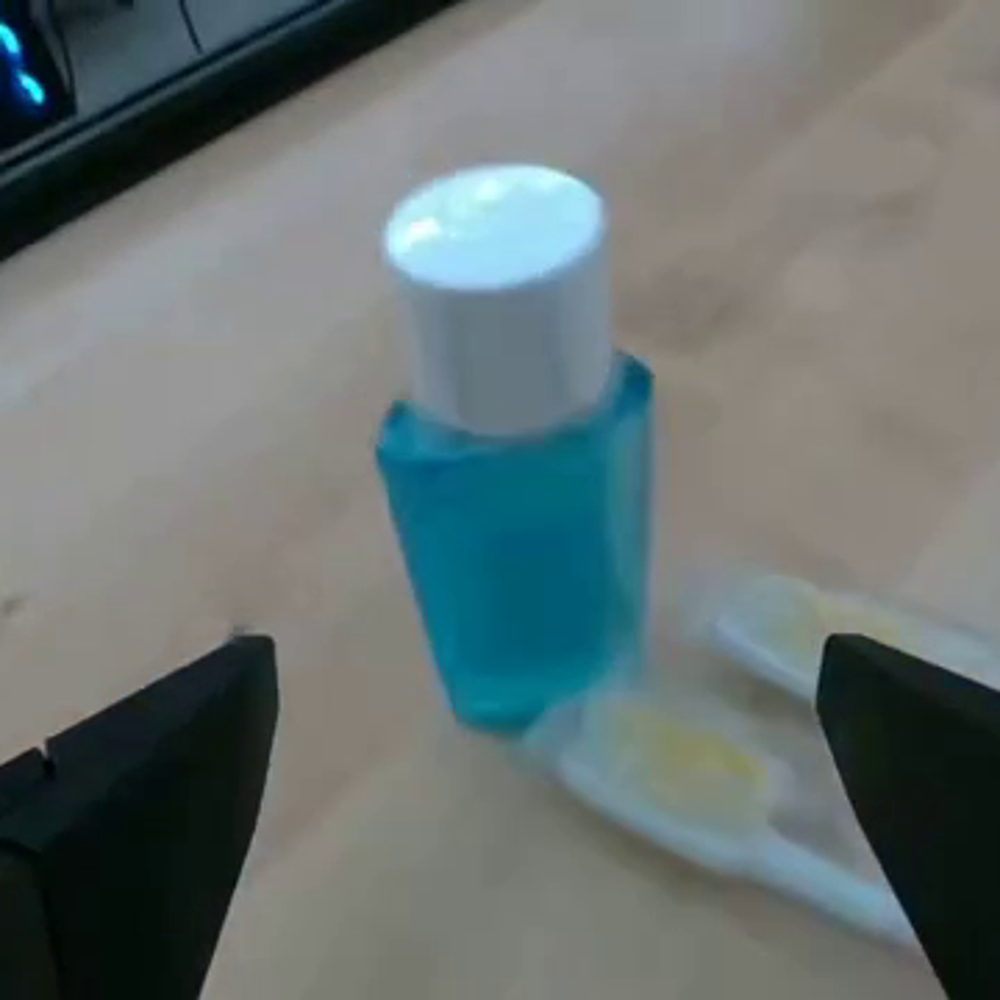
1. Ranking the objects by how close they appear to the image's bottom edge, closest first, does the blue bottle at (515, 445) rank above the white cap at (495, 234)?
yes
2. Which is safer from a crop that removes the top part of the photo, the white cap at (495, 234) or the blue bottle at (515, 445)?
the blue bottle
